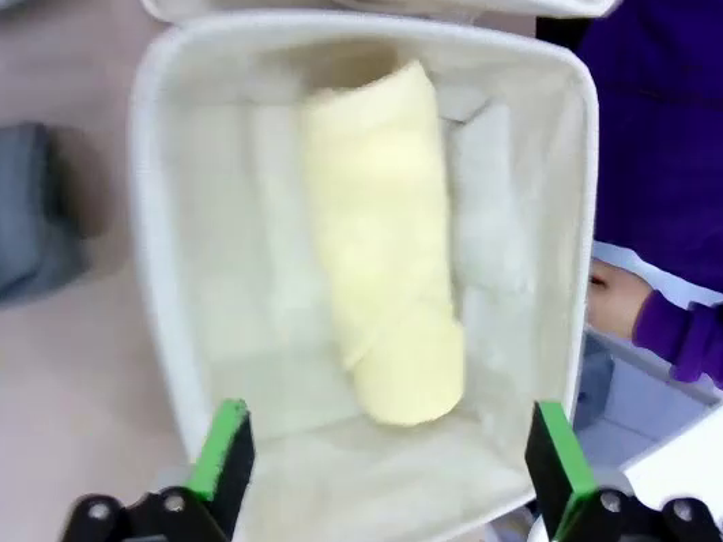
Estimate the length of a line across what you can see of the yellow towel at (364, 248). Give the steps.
Physical span: about 7.7 cm
Edge pixels: (319, 255), (449, 238)
Span in pixels = sqrt((449 - 319)^2 + (255 - 238)^2) = 131 px
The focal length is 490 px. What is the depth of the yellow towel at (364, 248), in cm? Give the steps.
Distance from the camera = focal length * physical span / span in pixels = 490 * 7.7 / 131 = 28.8 cm
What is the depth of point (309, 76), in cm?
25.1
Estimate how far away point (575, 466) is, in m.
0.107
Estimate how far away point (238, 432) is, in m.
0.123
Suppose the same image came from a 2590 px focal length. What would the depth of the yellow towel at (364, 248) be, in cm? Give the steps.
Distance from the camera = focal length * physical span / span in pixels = 2590 * 7.7 / 131 = 152.2 cm
